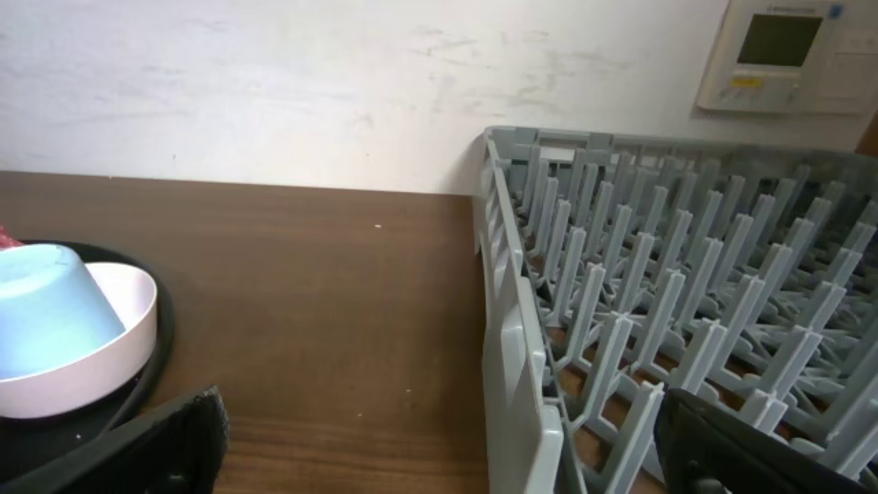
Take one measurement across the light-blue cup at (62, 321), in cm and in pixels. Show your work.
Actual span ≈ 7.3 cm
Opposite edges: (62, 246), (62, 364)
Span in pixels = 364 - 246 = 118 px
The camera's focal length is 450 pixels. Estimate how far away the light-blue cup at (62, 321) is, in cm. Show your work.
Distance from the camera = focal length · actual span / span in pixels = 450 · 7.3 / 118 = 27.8 cm
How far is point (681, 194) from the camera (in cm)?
54.6
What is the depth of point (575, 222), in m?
0.546
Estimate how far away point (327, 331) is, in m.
0.366
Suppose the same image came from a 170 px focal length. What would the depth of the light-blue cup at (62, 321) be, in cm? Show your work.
Distance from the camera = focal length · actual span / span in pixels = 170 · 7.3 / 118 = 10.5 cm
